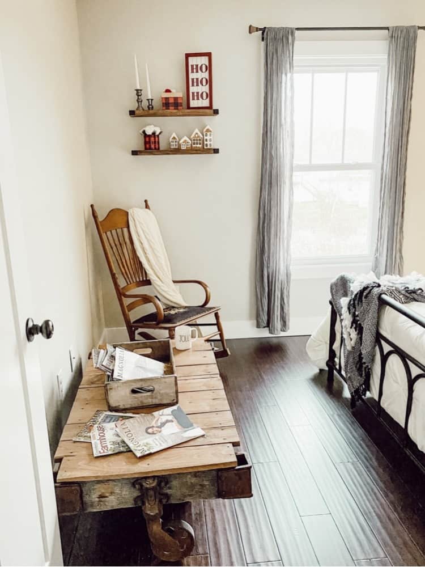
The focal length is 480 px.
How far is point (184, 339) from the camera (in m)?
2.59
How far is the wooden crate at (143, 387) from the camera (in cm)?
195.3
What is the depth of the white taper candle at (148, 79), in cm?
333.3
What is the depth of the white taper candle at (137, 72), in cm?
328.9
